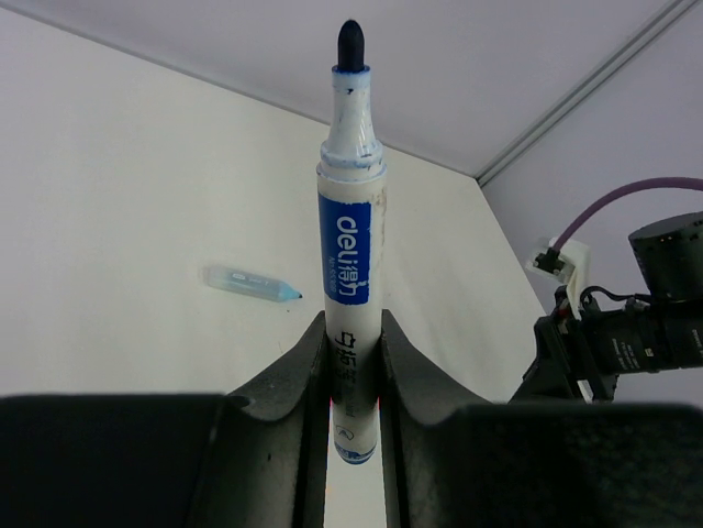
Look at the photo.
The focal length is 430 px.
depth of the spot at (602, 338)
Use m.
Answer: 0.374 meters
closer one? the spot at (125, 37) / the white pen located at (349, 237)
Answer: The white pen located at (349, 237)
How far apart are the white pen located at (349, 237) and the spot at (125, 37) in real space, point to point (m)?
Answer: 0.617 meters
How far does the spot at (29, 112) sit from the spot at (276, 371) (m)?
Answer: 0.469 meters
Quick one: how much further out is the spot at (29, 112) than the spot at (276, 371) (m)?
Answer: 0.318 meters
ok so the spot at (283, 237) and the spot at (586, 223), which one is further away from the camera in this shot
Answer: The spot at (586, 223)
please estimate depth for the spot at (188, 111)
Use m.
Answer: 0.545 meters
